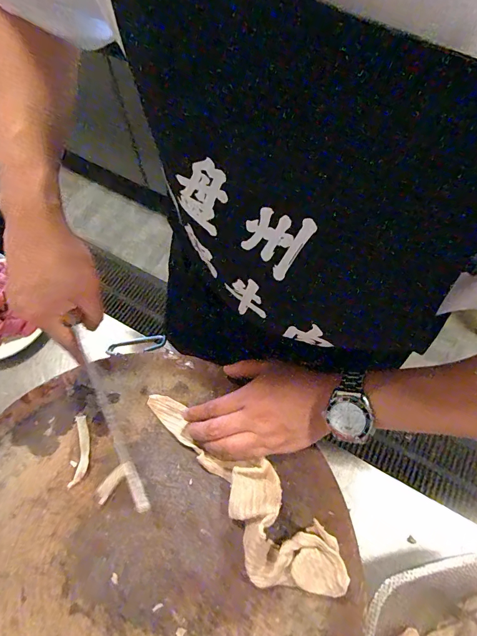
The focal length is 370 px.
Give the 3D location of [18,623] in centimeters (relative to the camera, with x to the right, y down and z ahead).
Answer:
(-19.1, 26.5, 31.8)

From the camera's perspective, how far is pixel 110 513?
356 mm

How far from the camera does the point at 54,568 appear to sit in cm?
33.7

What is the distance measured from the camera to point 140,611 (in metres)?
0.32

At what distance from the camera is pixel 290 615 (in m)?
0.31

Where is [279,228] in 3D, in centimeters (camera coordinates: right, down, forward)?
(2.7, -5.9, 24.2)

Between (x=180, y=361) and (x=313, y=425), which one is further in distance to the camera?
(x=180, y=361)

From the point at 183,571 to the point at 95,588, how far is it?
7.9 centimetres

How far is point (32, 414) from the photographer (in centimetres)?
40.0

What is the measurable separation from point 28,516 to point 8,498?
1.11 inches

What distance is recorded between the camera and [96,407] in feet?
1.32

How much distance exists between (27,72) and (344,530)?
1.572ft

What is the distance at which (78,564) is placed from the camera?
0.34 m

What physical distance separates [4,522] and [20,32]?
1.410 feet

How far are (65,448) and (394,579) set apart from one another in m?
0.34

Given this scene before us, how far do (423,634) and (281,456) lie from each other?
0.636 ft

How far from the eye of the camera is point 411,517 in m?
0.50

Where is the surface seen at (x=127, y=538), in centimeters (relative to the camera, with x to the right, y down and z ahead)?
(-10.5, 20.8, 34.6)

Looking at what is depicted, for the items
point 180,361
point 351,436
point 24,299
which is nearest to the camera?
point 24,299

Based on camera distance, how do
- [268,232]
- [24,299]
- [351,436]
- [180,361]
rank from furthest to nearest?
[180,361] → [351,436] → [24,299] → [268,232]

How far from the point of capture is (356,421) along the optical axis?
327 millimetres

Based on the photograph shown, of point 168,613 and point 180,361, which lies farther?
point 180,361

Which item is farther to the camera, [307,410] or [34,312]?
[307,410]
